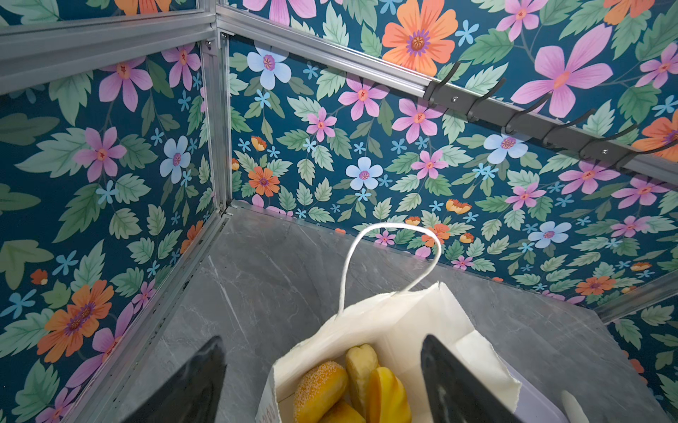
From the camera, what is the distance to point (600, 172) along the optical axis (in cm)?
49.3

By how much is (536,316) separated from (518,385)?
59.3cm

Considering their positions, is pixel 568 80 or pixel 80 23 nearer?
pixel 80 23

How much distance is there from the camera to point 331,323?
0.221 m

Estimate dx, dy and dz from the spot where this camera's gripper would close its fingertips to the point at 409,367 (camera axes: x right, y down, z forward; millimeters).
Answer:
(120, 152, 239)

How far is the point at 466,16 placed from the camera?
37.1 centimetres

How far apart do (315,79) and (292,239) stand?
13.84 inches

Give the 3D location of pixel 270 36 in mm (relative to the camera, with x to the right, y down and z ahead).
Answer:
(-94, -286, 408)

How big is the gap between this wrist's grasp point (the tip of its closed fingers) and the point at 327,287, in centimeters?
46.6

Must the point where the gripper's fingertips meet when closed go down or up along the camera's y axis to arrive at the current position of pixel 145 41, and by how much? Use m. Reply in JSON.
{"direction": "up", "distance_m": 0.246}

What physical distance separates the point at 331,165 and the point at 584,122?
487mm

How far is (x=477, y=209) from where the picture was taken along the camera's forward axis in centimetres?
59.4

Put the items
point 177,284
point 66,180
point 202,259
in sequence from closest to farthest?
point 66,180 → point 177,284 → point 202,259

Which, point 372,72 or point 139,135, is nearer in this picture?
point 139,135

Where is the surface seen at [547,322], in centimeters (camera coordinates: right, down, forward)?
(60.3, 27.5, 63.9)

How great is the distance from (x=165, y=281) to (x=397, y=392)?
495 mm

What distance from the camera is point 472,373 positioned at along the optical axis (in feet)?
0.237

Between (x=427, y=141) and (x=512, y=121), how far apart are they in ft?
0.471

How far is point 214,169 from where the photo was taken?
59.8 cm

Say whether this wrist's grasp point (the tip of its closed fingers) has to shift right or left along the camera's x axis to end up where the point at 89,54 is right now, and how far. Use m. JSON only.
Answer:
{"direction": "left", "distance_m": 0.226}

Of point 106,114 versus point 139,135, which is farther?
point 139,135

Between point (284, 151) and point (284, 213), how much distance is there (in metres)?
0.183

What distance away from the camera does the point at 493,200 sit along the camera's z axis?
571 mm

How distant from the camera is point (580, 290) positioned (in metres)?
0.701

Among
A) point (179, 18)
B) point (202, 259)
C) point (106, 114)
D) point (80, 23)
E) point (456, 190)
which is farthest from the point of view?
point (456, 190)

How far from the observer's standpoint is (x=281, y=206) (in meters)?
0.677

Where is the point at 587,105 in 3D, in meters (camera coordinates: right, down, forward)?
(0.466, -0.180, 0.420)
